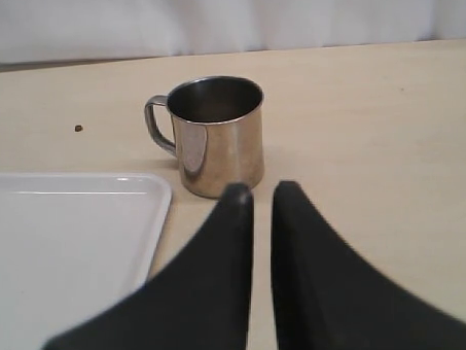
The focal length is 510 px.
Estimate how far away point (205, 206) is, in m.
0.43
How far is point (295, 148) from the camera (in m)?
0.49
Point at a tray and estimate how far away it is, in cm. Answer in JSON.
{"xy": [25, 253], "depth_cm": 39.0}
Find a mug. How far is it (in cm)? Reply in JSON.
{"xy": [215, 111], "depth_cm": 46.7}
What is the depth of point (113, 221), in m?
0.41
